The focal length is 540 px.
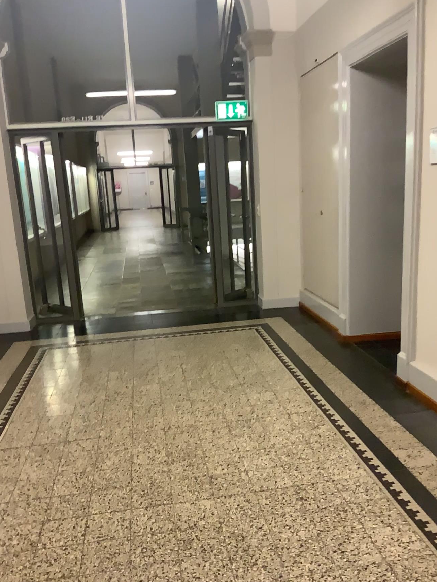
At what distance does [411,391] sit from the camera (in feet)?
11.8

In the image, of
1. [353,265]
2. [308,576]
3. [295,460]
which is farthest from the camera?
[353,265]

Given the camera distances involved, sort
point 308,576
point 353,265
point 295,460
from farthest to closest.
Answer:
1. point 353,265
2. point 295,460
3. point 308,576

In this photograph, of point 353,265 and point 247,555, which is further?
point 353,265

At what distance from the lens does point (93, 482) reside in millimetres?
2762

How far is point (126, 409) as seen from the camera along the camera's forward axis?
144 inches

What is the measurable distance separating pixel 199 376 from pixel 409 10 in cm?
290

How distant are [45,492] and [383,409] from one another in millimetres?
2069

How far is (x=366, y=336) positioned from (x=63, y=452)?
289cm

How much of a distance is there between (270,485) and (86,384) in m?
1.98

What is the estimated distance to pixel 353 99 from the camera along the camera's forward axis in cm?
442

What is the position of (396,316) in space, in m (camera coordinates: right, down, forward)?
(1.64, 0.23, 4.92)

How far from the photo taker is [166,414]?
11.6 ft

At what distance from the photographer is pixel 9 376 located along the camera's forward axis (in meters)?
4.37

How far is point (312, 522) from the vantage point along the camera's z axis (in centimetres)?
234

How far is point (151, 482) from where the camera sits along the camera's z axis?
8.97 feet

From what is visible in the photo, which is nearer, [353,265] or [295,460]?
[295,460]

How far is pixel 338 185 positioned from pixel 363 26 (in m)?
1.24

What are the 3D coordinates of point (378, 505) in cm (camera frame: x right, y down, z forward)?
(73, 98, 244)

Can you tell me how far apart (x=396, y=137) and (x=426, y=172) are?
5.01 feet

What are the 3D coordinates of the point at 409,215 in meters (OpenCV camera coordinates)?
(1.22, -0.49, 3.44)

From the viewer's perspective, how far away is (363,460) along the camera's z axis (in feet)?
9.30
